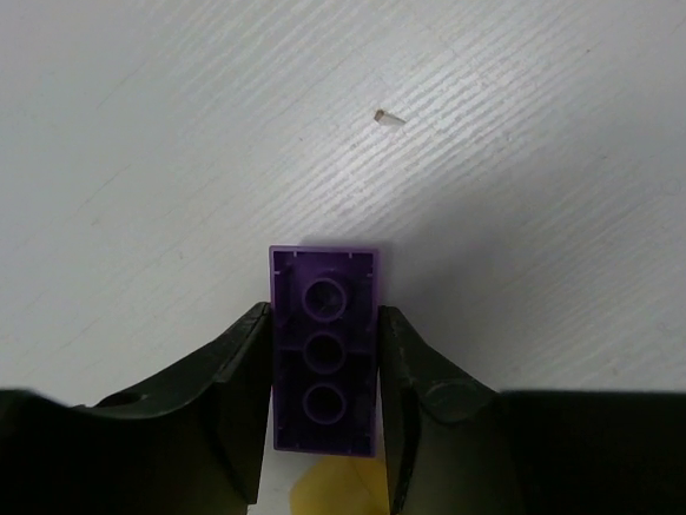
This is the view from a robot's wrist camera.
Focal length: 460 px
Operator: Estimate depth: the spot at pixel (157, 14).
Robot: 154 mm, roughly.
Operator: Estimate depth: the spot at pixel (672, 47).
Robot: 129 mm, roughly.
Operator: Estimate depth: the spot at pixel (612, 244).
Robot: 138 mm, roughly.
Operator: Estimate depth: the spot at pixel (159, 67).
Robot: 156 mm, roughly.
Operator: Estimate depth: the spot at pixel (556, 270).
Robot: 142 mm, roughly.
